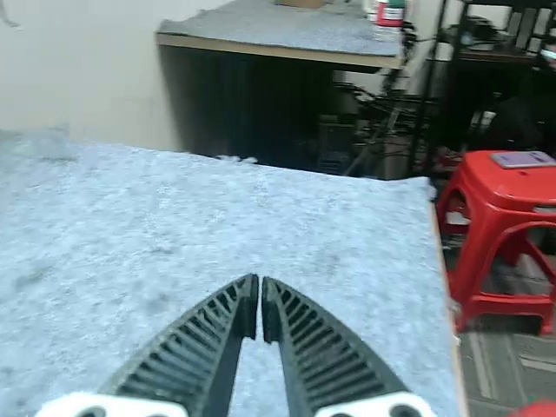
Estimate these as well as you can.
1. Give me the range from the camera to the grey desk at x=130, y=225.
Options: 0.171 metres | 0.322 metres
0.322 metres
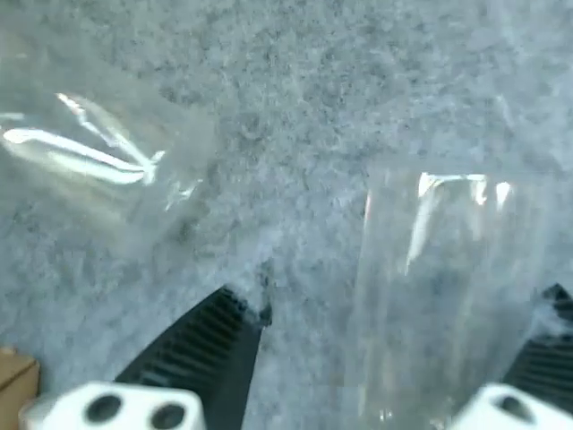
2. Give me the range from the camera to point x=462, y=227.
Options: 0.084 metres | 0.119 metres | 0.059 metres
0.119 metres
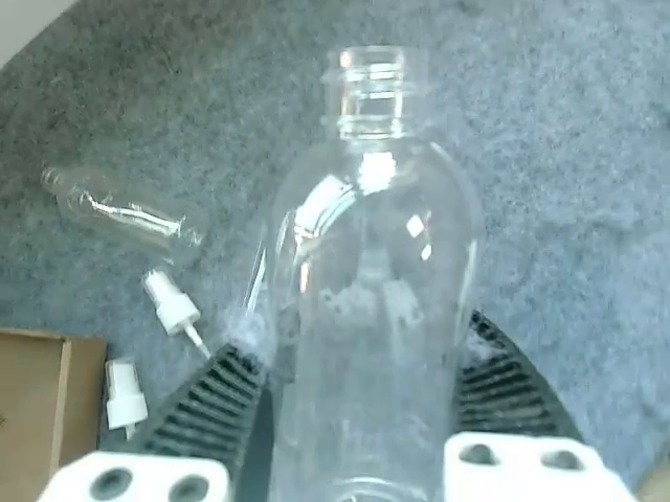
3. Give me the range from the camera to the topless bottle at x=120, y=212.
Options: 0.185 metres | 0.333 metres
0.333 metres
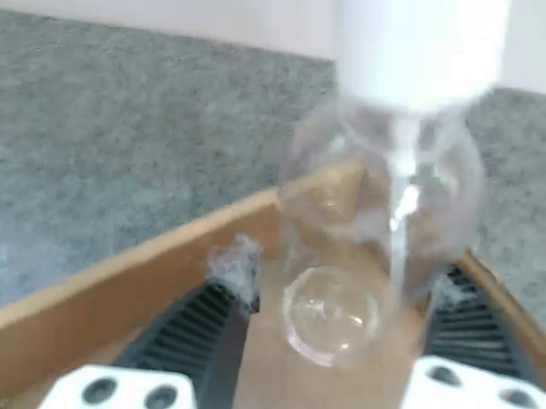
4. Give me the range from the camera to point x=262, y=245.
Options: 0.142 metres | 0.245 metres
0.142 metres
